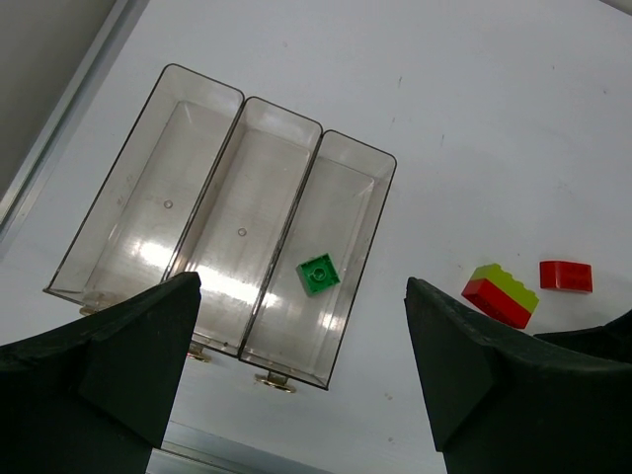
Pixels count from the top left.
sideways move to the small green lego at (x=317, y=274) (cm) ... 0.6 right
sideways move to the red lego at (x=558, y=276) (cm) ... 27.8 right
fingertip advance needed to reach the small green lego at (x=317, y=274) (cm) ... 14.0
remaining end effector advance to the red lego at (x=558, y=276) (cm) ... 16.5
